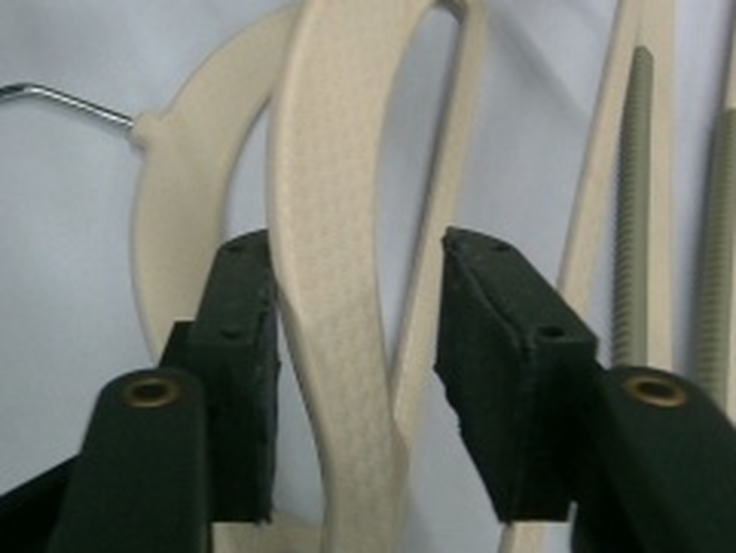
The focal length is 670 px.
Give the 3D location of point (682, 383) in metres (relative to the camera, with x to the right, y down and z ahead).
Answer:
(0.032, 0.011, 0.073)

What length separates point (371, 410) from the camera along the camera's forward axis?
0.307 feet

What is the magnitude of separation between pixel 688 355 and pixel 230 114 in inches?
4.59

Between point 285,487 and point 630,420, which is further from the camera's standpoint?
point 285,487

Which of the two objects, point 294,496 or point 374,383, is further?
point 294,496

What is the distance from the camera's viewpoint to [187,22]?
0.163m

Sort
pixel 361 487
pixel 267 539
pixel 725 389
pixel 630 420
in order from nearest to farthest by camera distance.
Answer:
pixel 630 420, pixel 361 487, pixel 267 539, pixel 725 389

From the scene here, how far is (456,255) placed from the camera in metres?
0.094

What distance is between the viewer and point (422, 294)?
14.6cm

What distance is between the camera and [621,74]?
18.9 centimetres

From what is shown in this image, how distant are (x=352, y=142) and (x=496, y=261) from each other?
0.087 ft

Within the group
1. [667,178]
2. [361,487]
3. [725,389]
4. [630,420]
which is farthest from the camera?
[667,178]

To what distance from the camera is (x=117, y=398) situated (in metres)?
0.066

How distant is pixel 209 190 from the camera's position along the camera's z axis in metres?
0.142

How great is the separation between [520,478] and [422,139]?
10.5 cm

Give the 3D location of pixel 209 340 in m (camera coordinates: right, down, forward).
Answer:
(-0.018, 0.007, 0.072)

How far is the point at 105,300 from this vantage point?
0.130 meters

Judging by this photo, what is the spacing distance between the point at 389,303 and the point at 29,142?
0.087 m

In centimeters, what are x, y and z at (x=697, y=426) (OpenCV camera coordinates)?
(3.0, 1.4, 6.5)

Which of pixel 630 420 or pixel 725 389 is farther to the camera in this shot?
pixel 725 389

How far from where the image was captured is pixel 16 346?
122mm

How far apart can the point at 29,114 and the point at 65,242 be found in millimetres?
34

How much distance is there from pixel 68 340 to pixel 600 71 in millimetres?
154
